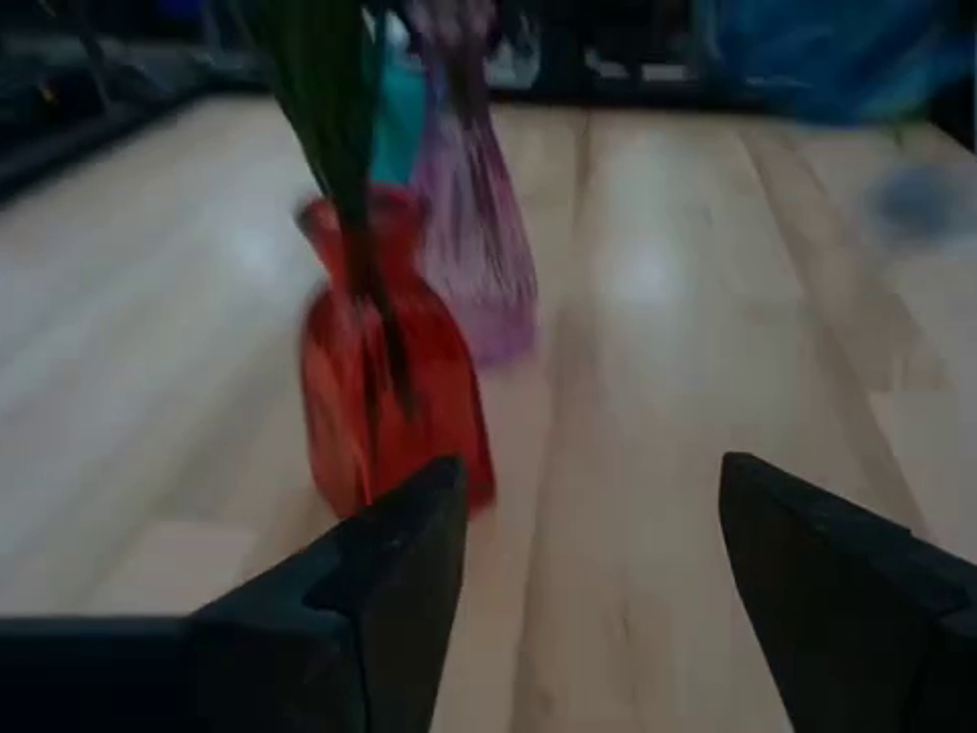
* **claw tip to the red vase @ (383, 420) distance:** 4.2in
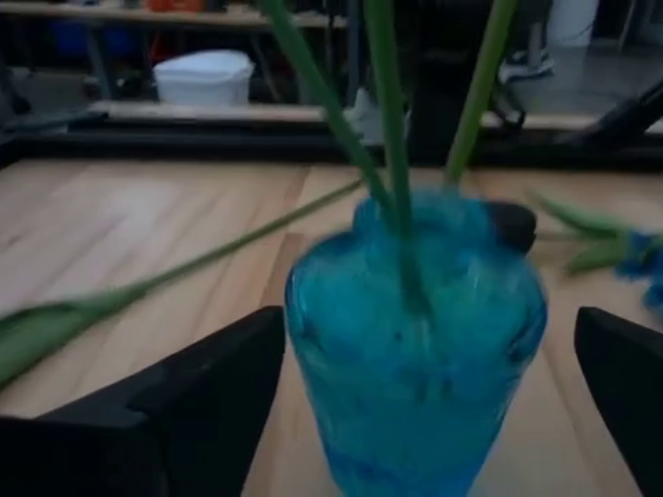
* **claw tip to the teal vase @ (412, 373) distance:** 0.8in
